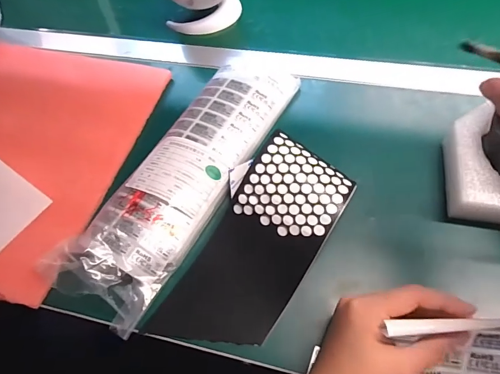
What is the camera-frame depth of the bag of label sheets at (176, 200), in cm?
40.0
